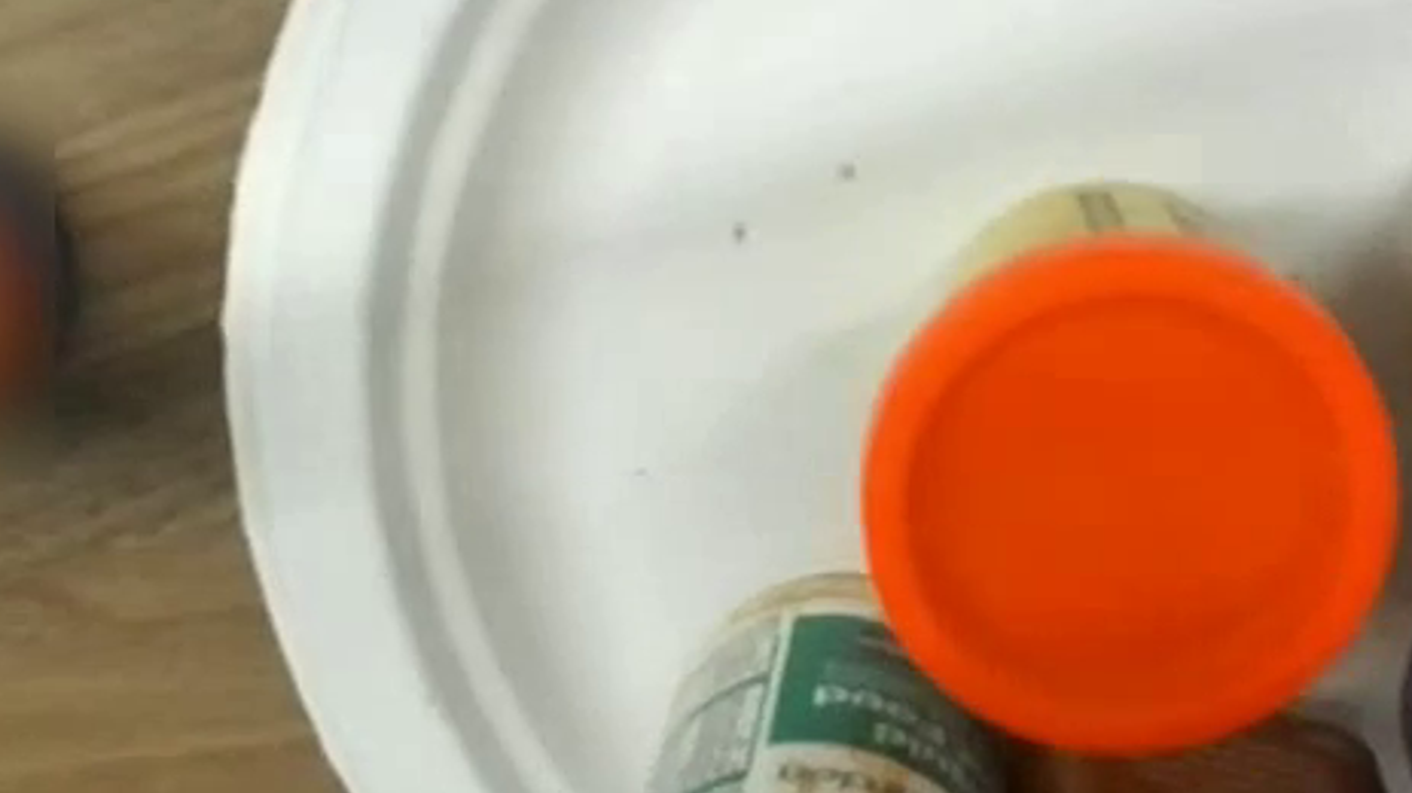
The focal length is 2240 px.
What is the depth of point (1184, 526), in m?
0.213
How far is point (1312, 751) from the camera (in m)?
0.251
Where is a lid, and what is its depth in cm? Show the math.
Pixel: (1123, 471)
Edge pixels: (864, 495), (1398, 495)
Apparent size = 1398 - 864 = 534 px
Real size ≈ 5.0 cm
Depth = focal length × real size / apparent size = 2240 × 5.0 / 534 = 21.0 cm
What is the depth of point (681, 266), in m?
0.258
